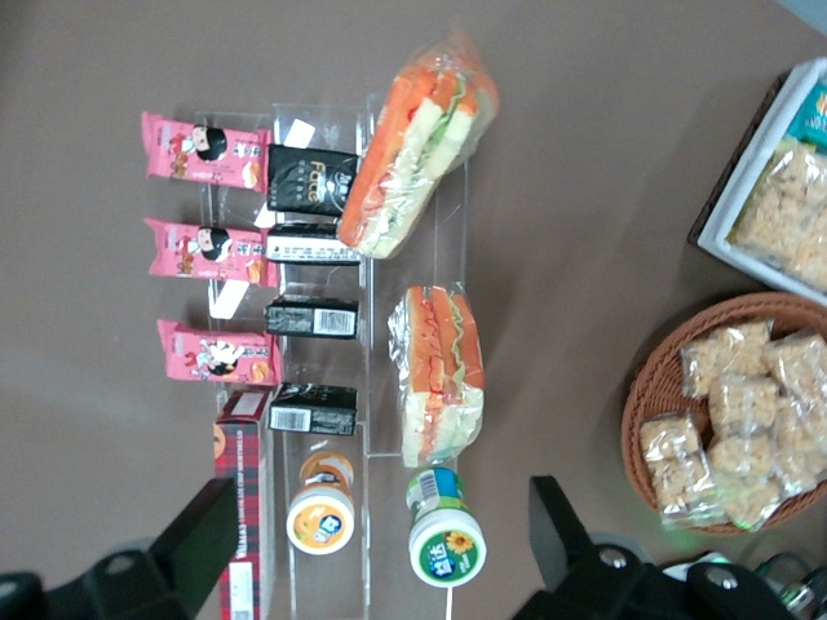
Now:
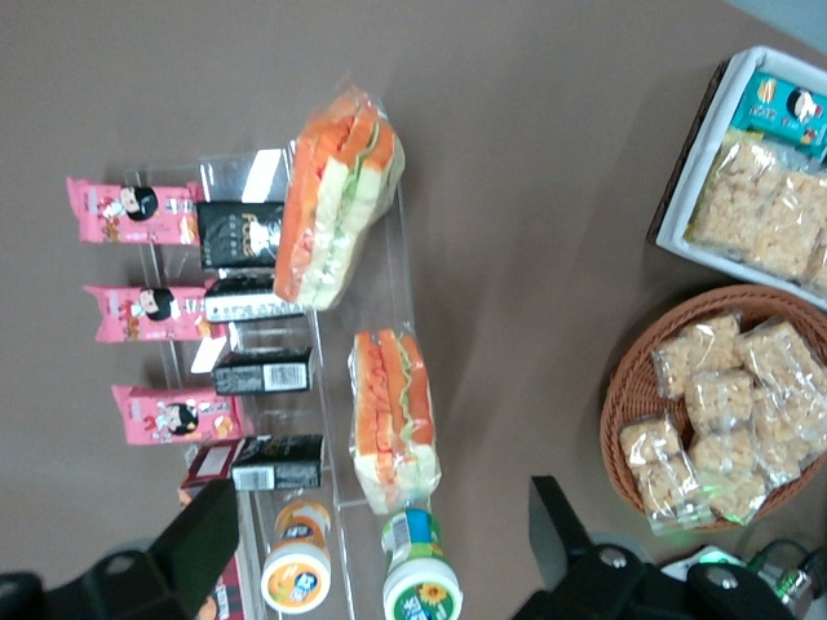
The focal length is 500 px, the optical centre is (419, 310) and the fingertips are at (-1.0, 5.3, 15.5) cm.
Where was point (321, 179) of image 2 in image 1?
[411, 119]
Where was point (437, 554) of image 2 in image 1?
[464, 508]
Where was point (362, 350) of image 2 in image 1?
[414, 302]
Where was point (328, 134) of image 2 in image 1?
[423, 79]
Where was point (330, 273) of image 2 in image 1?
[397, 220]
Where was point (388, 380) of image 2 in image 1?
[440, 330]
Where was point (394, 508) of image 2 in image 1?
[424, 462]
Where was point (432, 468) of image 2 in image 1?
[476, 416]
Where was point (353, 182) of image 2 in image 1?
[443, 125]
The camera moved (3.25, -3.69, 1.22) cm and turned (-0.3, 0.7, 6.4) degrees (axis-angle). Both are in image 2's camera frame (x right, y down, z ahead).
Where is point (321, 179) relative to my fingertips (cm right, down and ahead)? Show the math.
Match in image 1: (411, 119)
Lens distortion: small
Without the rotation = (411, 119) rotated by (0.3, -0.7, -6.4) degrees = (383, 118)
Disparity in x = 383 - 321 = 62 px
Pixels from centre = 383 - 419 = -36 px
Depth = (focal length * move right - pixels from centre * move ahead) / disparity = (500 * 3.25 - (-36) * 1.22) / 62 = (1625 - (-43.92)) / 62 = 1668.92 / 62 = 26.9 cm
Right of the camera = (x - centre x) * depth / focal length = (321 - 419) * 26.9 / 500 = -5.3 cm
Down from the camera = (y - centre y) * depth / focal length = (179 - 310) * 26.9 / 500 = -7.0 cm
From the fingertips = (right, down, depth) - fingertips = (-5.3, -7.0, 26.9) - (-1.0, 5.3, 15.5) = (-4.3, -12.3, 11.4) cm
Between the fingers? no
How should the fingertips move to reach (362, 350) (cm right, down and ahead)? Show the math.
Match in image 1: (414, 302)
Lens distortion: small
Without the rotation = (414, 302) rotated by (0.3, -0.7, -6.4) degrees = (407, 300)
Disparity in y = 300 - 350 = -50 px
Pixels from centre = 300 - 310 = -10 px
Depth = (focal length * move down - pixels from centre * move ahead) / disparity = (500 * (-3.69) - (-10) * 1.22) / (-50) = (-1845 - (-12.2)) / (-50) = -1832.8 / (-50) = 36.7 cm
Right of the camera = (x - centre x) * depth / focal length = (362 - 419) * 36.7 / 500 = -4.2 cm
Down from the camera = (y - centre y) * depth / focal length = (350 - 310) * 36.7 / 500 = 2.9 cm
From the fingertips = (right, down, depth) - fingertips = (-4.2, 2.9, 36.7) - (-1.0, 5.3, 15.5) = (-3.2, -2.4, 21.2) cm
Between the fingers? no
